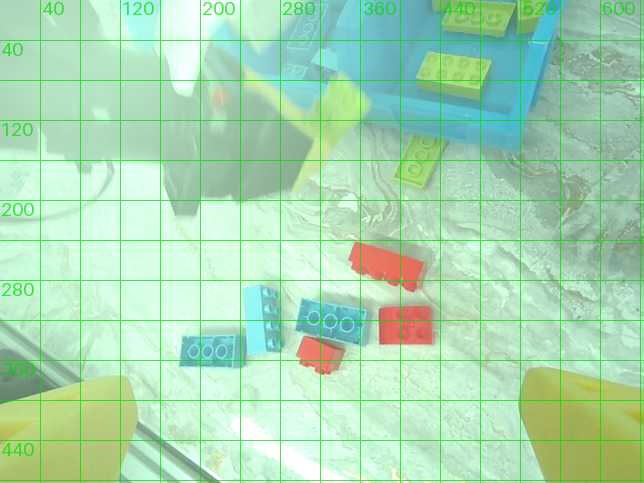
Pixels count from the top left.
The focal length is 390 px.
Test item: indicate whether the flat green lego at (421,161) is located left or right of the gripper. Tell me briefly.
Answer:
That's right.
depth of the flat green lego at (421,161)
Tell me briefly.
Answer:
Estimated at 37.4 centimetres.
